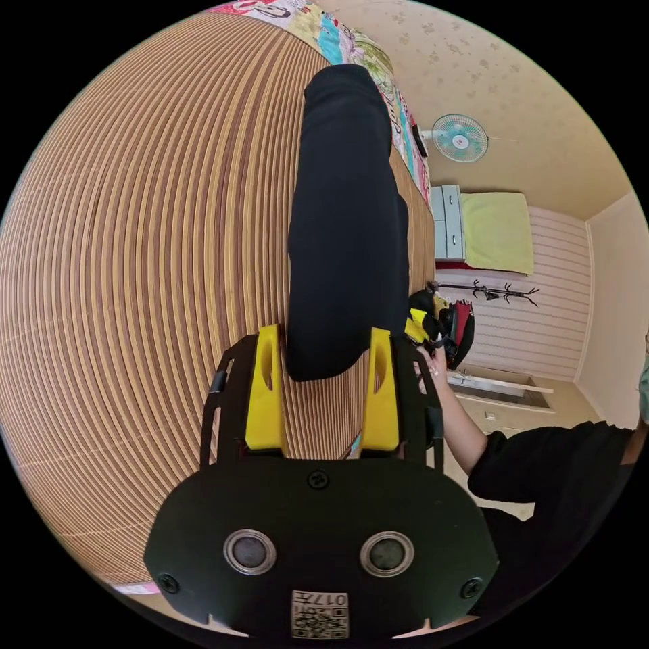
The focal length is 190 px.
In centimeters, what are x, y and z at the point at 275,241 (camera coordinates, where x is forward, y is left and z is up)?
(14.6, 4.3, 7.6)

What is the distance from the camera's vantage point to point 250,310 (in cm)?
13.7

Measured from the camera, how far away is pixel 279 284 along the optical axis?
0.508ft

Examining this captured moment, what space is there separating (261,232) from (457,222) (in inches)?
91.01

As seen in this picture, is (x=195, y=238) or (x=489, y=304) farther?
(x=489, y=304)

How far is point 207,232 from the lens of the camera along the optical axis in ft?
0.335

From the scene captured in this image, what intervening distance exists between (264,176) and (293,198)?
0.115 feet

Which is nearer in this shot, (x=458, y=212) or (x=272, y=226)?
(x=272, y=226)

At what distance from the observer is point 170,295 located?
3.57 inches

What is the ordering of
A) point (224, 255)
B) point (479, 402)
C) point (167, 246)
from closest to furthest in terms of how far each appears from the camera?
point (167, 246), point (224, 255), point (479, 402)

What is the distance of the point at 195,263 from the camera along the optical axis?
3.97 inches

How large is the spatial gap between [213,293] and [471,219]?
2568 mm

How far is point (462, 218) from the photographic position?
1563 mm

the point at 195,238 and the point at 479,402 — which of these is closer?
the point at 195,238

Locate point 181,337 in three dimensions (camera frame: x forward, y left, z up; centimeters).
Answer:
(9.9, 9.1, -0.3)

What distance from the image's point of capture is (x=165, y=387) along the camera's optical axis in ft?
0.297

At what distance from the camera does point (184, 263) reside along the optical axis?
3.74 inches

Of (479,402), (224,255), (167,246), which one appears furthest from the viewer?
(479,402)

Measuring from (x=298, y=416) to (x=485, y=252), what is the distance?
2485 mm

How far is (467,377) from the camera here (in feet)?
5.601

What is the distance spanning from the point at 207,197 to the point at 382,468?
0.566 ft

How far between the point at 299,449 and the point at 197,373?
6.12 inches

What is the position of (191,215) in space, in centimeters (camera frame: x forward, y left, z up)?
(9.1, 8.8, 7.5)
